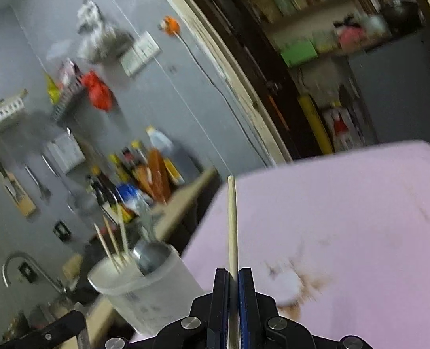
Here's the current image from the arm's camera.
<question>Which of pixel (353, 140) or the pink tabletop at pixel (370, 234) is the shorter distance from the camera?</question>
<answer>pink tabletop at pixel (370, 234)</answer>
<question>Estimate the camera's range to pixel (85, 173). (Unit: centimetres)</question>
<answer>102.7</answer>
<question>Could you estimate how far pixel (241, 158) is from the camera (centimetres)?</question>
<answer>85.1</answer>
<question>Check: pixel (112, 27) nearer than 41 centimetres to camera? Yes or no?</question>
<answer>no</answer>
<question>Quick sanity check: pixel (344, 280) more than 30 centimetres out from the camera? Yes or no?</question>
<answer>no</answer>
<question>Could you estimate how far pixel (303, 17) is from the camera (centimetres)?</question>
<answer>152.6</answer>
